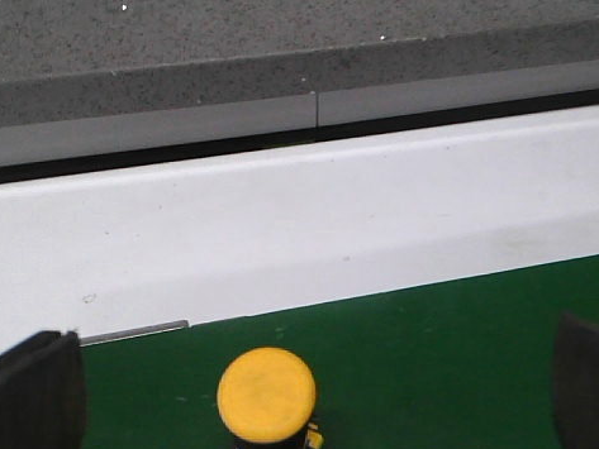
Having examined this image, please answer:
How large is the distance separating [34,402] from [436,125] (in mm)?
478

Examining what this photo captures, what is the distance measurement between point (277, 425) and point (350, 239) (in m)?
0.24

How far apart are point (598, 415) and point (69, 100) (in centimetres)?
42.7

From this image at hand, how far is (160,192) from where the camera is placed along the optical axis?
1.597 feet

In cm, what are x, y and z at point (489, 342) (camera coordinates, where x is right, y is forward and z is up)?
(10.1, 32.8, -6.2)

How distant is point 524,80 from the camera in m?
0.51

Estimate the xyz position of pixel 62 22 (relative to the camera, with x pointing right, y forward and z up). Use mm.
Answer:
(-173, 462, 148)

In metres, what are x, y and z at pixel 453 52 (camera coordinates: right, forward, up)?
(0.114, 0.457, 0.127)

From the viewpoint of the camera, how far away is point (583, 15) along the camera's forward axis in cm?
45.1

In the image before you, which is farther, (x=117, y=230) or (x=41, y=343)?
(x=117, y=230)

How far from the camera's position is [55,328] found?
0.42 m

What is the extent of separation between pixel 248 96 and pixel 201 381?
0.741 ft

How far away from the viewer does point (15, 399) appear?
0.256ft

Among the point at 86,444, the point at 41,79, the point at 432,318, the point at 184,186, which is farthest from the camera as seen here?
the point at 184,186

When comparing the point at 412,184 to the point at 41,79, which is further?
the point at 412,184

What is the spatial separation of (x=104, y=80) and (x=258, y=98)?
0.357ft

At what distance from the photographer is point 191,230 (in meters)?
0.46

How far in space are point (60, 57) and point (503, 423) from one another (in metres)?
0.37

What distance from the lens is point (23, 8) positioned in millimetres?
473

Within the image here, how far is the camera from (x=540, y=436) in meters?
0.30

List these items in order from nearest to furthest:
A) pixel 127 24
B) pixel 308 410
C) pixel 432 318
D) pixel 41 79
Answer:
pixel 308 410, pixel 432 318, pixel 41 79, pixel 127 24

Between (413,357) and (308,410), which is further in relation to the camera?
(413,357)

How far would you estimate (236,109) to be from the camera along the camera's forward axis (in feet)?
1.58
